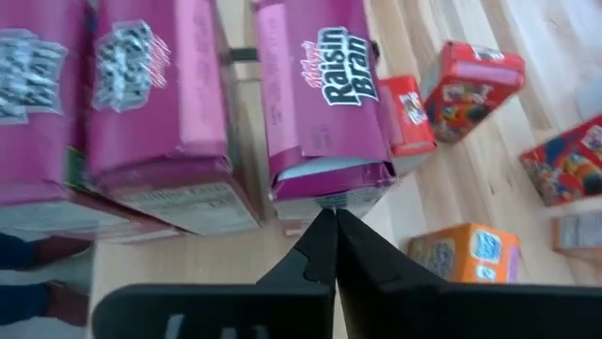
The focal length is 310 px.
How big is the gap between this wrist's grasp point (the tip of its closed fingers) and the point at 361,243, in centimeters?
3.2

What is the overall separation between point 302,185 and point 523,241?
1.222ft

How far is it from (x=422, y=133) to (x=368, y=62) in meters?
0.17

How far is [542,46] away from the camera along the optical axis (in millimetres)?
447

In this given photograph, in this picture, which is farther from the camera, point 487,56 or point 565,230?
point 565,230

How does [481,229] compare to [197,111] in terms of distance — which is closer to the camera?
[197,111]

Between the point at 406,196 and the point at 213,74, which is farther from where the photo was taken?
the point at 406,196

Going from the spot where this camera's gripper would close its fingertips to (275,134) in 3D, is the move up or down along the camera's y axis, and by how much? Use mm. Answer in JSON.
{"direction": "up", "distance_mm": 29}

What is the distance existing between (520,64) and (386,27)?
0.22m

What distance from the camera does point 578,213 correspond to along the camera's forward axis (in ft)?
1.08

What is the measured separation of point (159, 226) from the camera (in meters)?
0.14

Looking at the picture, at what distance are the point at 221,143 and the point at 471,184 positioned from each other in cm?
36.4

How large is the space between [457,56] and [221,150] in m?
0.27

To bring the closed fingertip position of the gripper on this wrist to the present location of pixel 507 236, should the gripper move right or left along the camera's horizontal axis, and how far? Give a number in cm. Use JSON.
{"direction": "right", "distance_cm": 14.3}

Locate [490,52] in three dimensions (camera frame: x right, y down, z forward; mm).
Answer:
(175, -112, 283)

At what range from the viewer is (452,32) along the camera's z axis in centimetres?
44.9

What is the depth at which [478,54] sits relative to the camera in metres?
0.28

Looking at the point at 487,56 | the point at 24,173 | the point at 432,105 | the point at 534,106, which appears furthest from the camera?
the point at 534,106

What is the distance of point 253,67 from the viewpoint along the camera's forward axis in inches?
8.88

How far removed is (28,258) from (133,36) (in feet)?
4.00

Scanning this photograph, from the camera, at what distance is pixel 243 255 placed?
7.52 inches

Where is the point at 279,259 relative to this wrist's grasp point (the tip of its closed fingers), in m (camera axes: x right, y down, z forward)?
(-0.026, 0.037, 0.082)

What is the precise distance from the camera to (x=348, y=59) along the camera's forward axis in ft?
0.30

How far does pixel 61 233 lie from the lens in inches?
4.83

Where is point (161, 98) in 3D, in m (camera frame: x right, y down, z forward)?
(-0.041, -0.021, 0.086)

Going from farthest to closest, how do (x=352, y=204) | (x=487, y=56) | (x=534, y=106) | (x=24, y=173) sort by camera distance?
(x=534, y=106), (x=487, y=56), (x=352, y=204), (x=24, y=173)

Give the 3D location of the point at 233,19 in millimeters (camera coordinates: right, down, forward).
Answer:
(-102, -218, 434)
